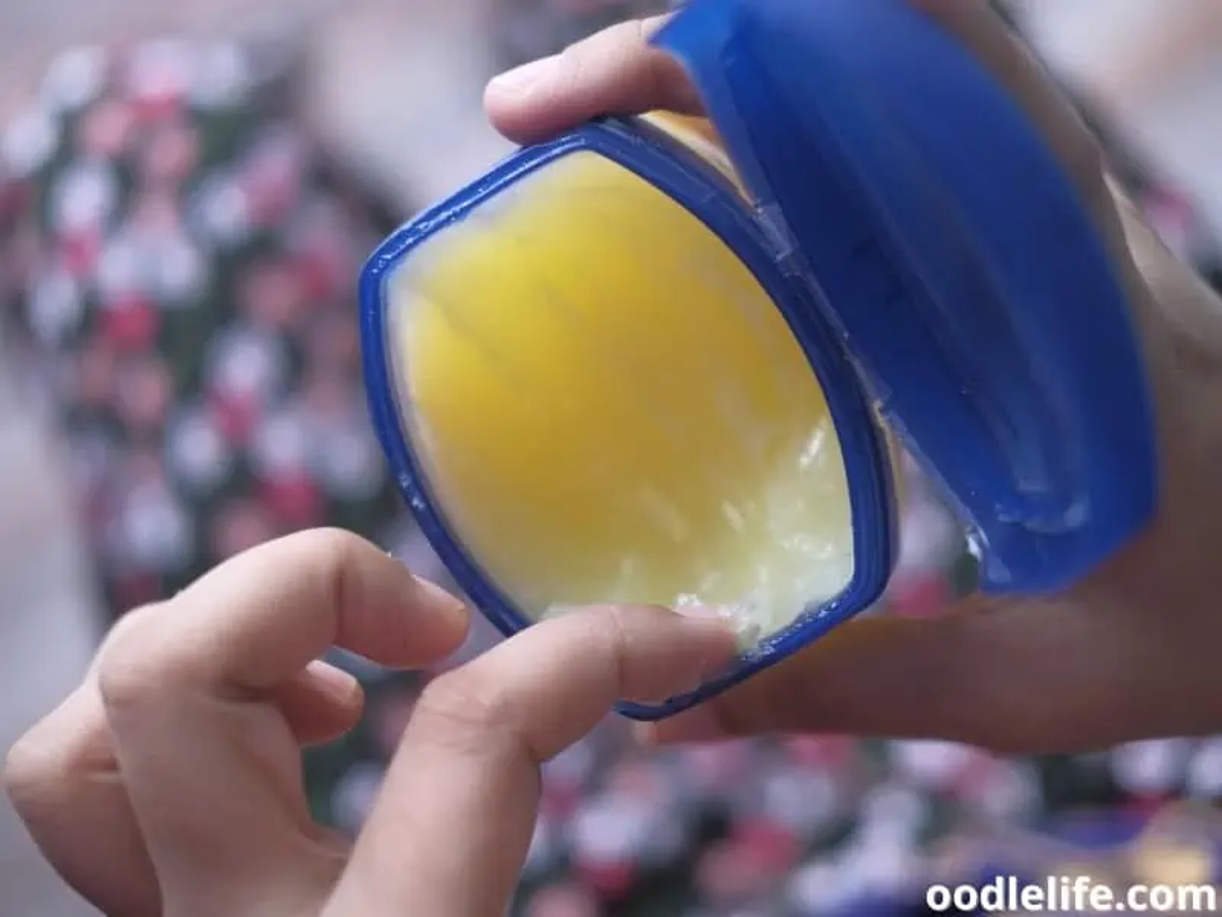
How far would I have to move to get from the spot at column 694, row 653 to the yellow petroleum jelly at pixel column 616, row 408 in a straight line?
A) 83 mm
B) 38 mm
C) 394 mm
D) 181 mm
B
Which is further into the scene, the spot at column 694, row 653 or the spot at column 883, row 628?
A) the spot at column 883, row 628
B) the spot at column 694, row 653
A
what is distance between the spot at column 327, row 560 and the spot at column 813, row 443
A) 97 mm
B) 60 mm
B
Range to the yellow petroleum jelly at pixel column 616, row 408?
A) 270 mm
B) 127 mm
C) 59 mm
A
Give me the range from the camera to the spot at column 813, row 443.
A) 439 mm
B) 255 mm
B
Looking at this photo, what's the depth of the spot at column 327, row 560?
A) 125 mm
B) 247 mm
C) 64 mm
B
